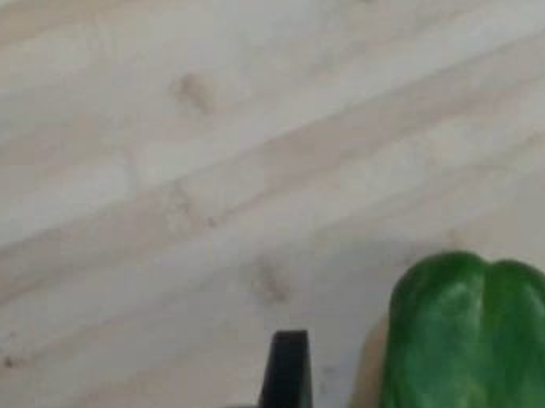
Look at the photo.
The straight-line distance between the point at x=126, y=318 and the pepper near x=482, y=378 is 14.7 centimeters.
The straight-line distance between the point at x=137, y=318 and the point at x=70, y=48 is 13.8 centimeters.
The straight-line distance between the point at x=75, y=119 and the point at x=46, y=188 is 3.5 centimeters.
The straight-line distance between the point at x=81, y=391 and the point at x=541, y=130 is 22.1 centimeters.
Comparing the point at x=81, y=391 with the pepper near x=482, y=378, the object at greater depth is the point at x=81, y=391.
